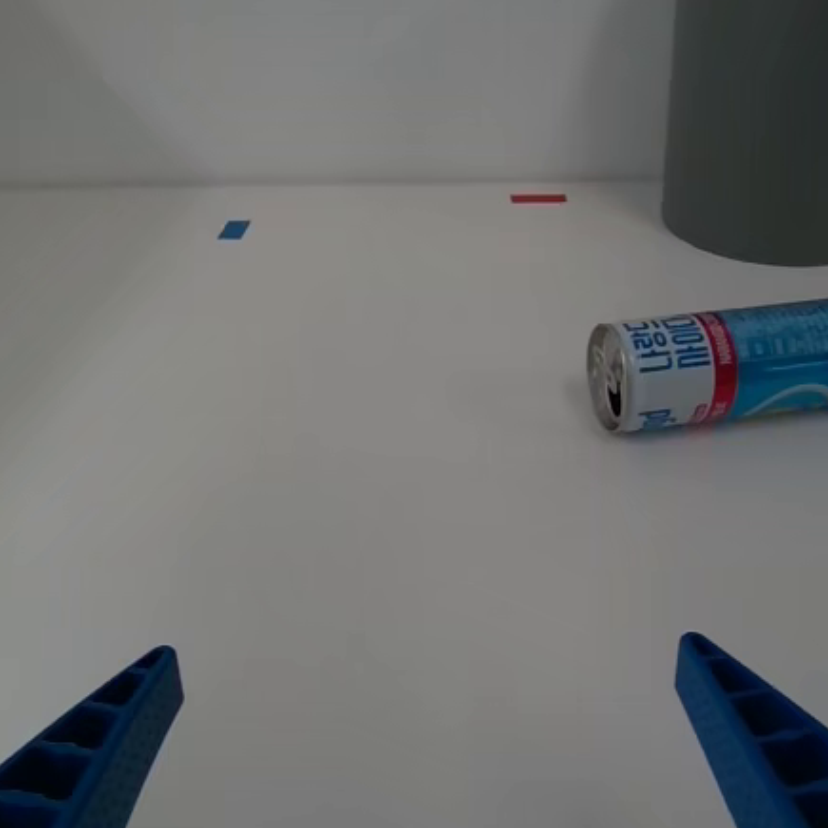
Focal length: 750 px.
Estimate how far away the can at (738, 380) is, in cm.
35.5
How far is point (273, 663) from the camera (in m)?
0.267
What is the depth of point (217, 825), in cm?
22.2
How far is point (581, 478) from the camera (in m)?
0.340
